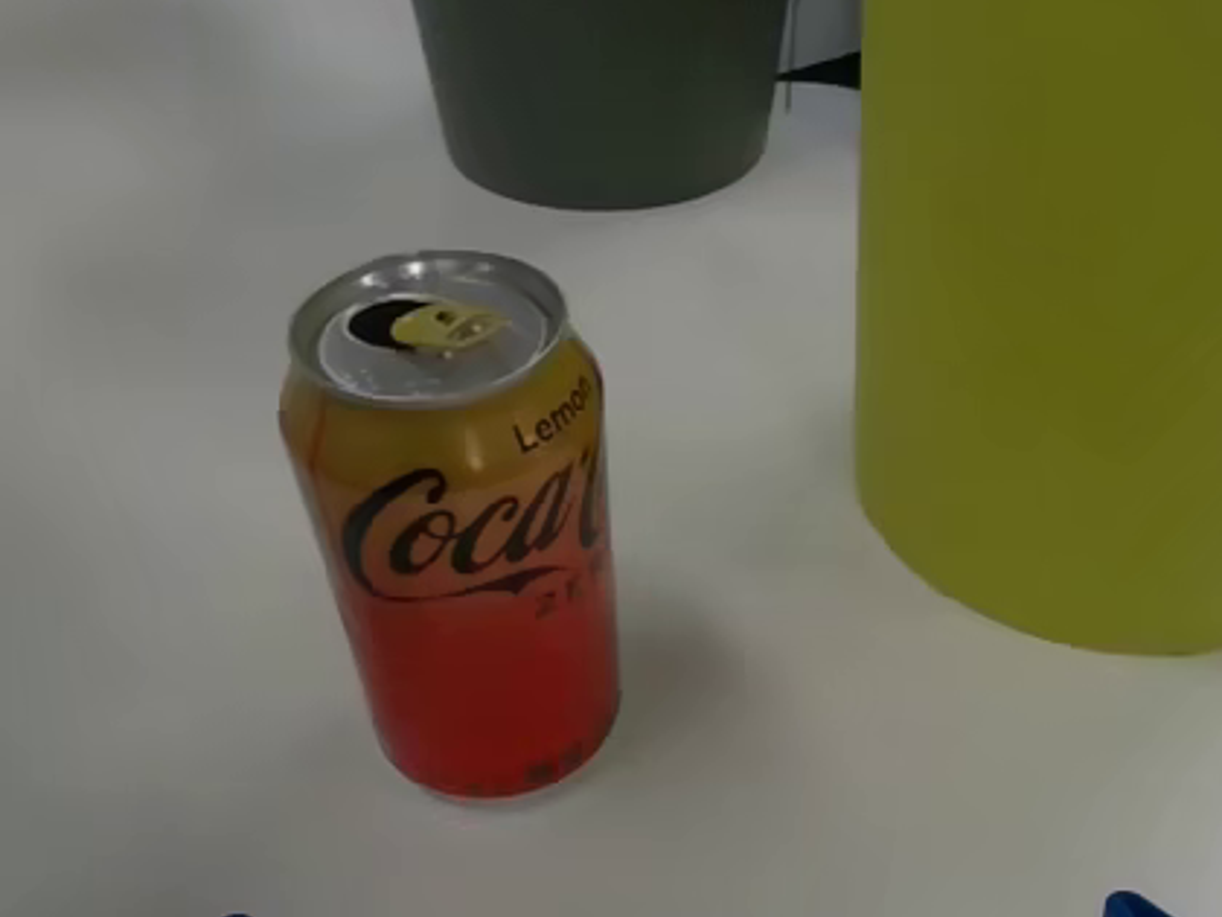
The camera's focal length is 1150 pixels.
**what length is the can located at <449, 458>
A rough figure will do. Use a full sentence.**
Lengthwise, the can located at <449, 458> comes in at around 13 cm.

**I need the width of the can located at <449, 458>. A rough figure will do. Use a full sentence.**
The estimated width of the can located at <449, 458> is 6 cm.

